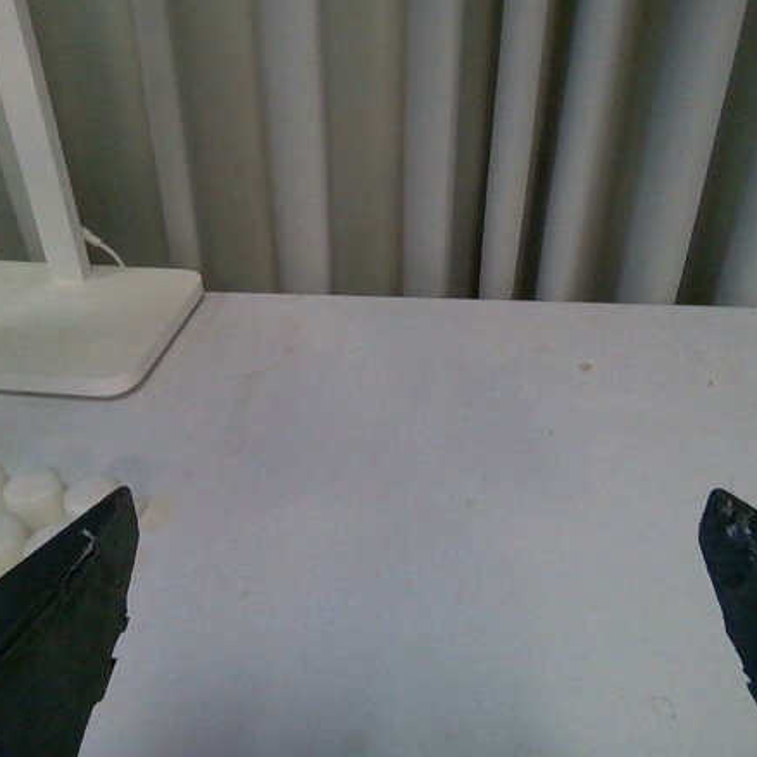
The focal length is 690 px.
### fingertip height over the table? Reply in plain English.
The tool tip's height over the table is 16.9 cm.

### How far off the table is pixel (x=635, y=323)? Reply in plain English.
Pixel (x=635, y=323) is 0.0 cm above the table.

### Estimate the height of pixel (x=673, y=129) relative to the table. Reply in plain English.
Relative to the table, the height of pixel (x=673, y=129) is 12.9 cm.

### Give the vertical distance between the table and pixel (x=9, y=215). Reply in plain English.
Pixel (x=9, y=215) is 4.0 cm above the table.

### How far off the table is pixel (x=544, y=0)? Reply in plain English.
Relative to the table, the height of pixel (x=544, y=0) is 20.7 cm.

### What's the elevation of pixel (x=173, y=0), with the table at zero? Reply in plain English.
Relative to the table, the height of pixel (x=173, y=0) is 20.7 cm.

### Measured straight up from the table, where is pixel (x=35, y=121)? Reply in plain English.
Measured up from the table, pixel (x=35, y=121) is at 14.3 cm.

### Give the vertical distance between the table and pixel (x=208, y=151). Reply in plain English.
Pixel (x=208, y=151) is 9.8 cm above the table.

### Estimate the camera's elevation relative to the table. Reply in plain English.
The camera is 24.0 cm above the table.

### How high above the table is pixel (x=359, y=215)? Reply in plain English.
Pixel (x=359, y=215) is 4.6 cm above the table.

